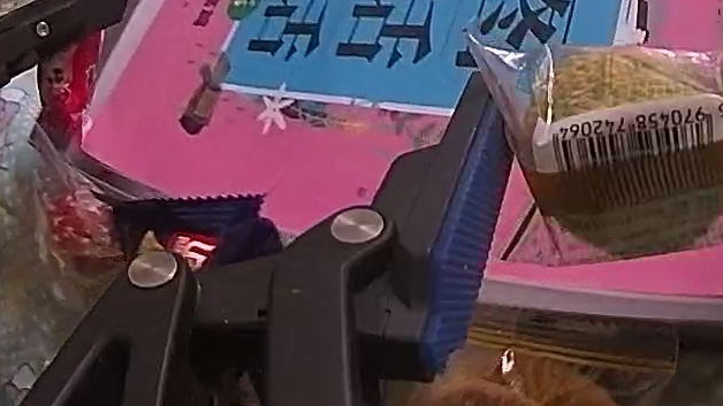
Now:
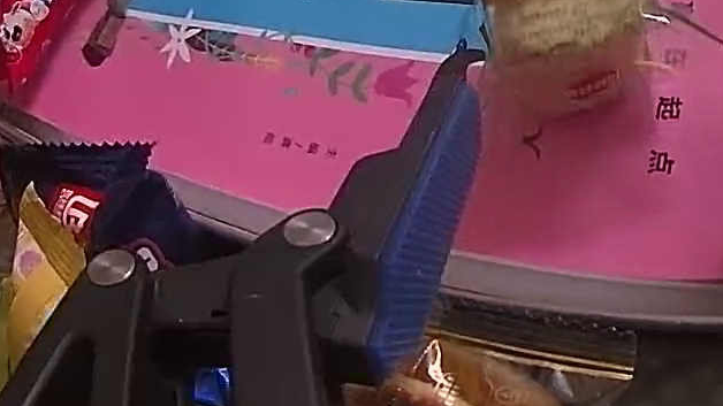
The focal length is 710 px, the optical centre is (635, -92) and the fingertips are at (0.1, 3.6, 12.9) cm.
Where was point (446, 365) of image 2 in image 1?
[518, 368]
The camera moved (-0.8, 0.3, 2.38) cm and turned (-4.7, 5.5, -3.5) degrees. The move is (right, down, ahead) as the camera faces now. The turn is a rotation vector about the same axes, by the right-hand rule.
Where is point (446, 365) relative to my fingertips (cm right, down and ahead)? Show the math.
In image 1: (518, 368)
Lens distortion: large, but it mostly cancels out here
With the camera's turn undone = (518, 368) rotated by (4.7, -5.5, 3.5) degrees = (428, 289)
Parallax in y = 289 − 365 = -76 px
Pixels from centre = 289 − (-92) = 381 px
Depth = (focal length × move down − pixels from centre × move ahead) ÷ parallax = (710 × 0.3 − 381 × 2.38) ÷ (-76) = (213 − 906.78) ÷ (-76) = -693.78 ÷ (-76) = 9.1 cm
Right of the camera ≈ -3.0 cm
Down from the camera ≈ 7.2 cm
From the fingertips = (right, down, depth) − fingertips = (-3.0, 7.2, 9.1) − (0.1, 3.6, 12.9) = (-3.1, 3.6, -3.8) cm
Between the fingers? no
